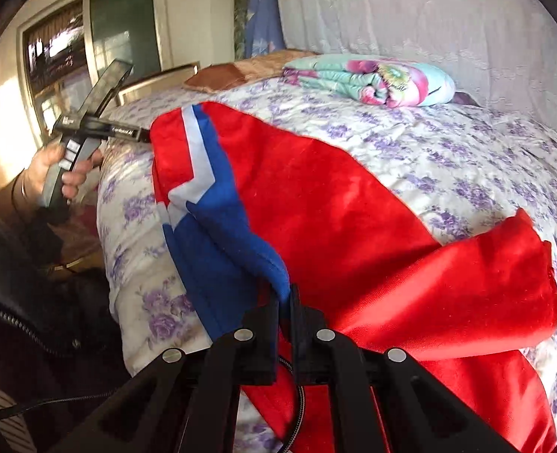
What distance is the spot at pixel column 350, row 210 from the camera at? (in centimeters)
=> Approximately 17.9 centimeters.
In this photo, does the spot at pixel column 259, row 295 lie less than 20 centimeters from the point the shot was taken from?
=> Yes.
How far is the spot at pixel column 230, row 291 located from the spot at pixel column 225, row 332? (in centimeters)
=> Approximately 2.5 centimeters.
